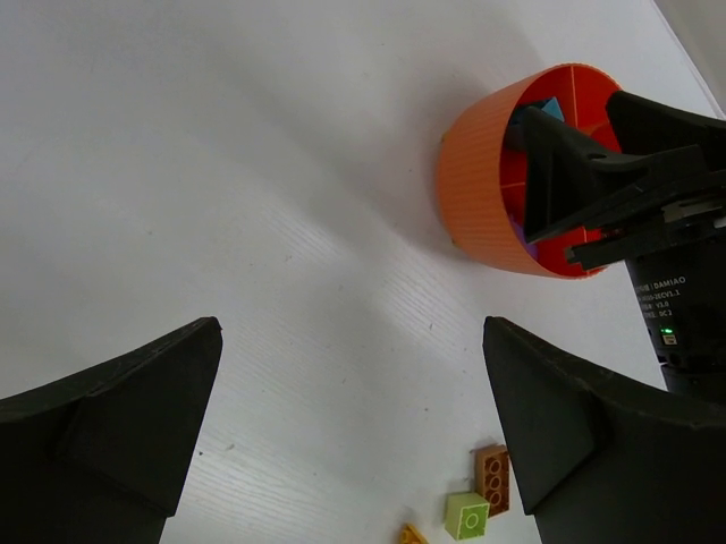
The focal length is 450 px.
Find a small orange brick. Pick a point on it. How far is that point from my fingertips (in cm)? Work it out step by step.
Where the fingertips would meet: pixel (348, 326), depth ~ 14.9 cm
Small orange brick: pixel (492, 459), depth ~ 41.2 cm
Ahead = object depth - fingertip depth = 41.2 - 14.9 = 26.3 cm
Right of the fingertips ~ 12.4 cm
Down from the fingertips ~ 15.3 cm
Total distance = sqrt(ahead**2 + right**2 + down**2) = sqrt(26.3**2 + 12.4**2 + 15.3**2) = 32.9 cm
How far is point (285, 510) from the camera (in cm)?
34.0
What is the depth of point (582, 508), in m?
0.083
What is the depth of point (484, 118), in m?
0.304
